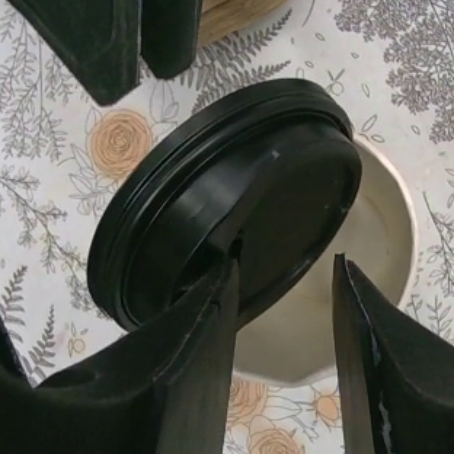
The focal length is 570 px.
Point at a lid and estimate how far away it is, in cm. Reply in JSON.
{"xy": [255, 179], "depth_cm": 13.7}
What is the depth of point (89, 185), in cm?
32.7
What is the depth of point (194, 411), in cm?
8.3
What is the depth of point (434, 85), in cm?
29.1
